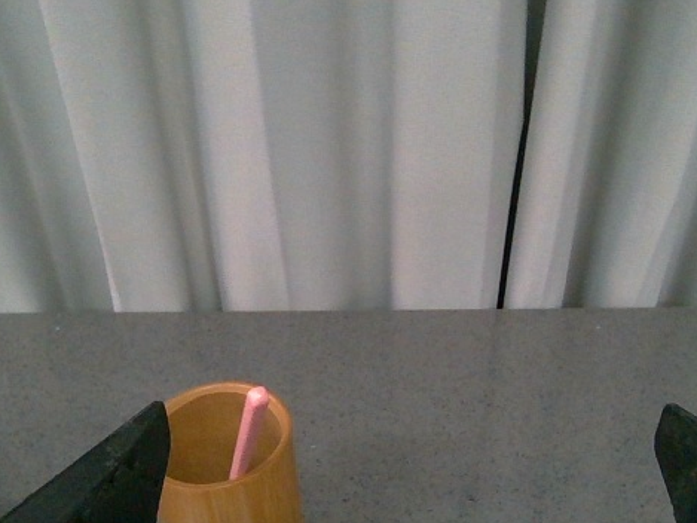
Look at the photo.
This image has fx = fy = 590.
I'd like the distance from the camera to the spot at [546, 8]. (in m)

Approximately 0.545 meters.

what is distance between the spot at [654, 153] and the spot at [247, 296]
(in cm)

Approximately 45.4 centimeters.

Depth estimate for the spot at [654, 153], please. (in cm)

Approximately 59.5 centimeters.

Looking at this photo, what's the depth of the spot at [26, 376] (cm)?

Approximately 57.3 centimeters.

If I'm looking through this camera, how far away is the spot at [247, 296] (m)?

Approximately 0.671 meters.

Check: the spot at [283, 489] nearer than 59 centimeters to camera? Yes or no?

Yes.

